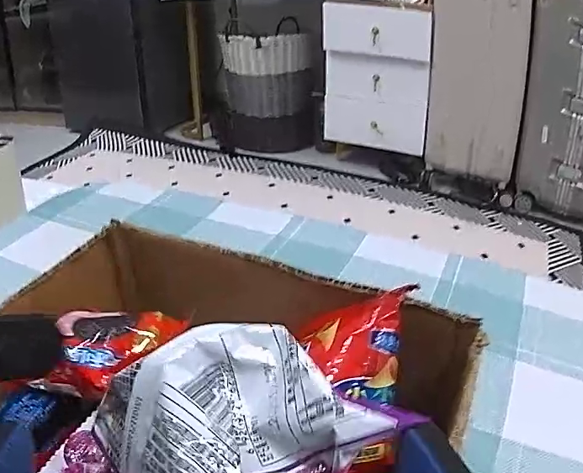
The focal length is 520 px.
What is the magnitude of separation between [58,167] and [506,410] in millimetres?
2413

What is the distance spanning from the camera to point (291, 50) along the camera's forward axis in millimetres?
2219

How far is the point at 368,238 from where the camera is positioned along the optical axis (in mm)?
569

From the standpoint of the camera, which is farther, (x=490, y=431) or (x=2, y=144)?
(x=2, y=144)

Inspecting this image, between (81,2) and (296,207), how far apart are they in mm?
1787

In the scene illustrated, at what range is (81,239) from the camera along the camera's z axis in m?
0.561

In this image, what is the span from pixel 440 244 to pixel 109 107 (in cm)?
198.6

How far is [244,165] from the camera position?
2246mm

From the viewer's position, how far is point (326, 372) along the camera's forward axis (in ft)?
0.638

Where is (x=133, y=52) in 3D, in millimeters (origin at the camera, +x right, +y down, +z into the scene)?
(-798, -989, 2515)

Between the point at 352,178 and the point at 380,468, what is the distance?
1.999m

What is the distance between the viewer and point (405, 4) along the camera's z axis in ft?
6.061

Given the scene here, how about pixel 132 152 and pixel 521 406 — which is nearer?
pixel 521 406

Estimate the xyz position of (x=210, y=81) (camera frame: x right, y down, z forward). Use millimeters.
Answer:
(-430, -873, 2786)

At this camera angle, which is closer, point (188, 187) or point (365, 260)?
point (365, 260)

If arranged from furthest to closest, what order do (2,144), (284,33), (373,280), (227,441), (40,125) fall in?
(40,125) → (284,33) → (2,144) → (373,280) → (227,441)

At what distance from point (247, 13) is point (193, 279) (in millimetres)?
2499

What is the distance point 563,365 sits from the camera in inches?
14.94

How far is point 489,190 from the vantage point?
2.023m

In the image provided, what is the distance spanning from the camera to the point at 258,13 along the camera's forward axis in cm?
246.8

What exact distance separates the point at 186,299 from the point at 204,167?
198.1cm

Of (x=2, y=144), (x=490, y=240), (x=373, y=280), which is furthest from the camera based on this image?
(x=490, y=240)

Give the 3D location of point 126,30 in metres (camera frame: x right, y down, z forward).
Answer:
(-0.823, -1.103, 2.464)
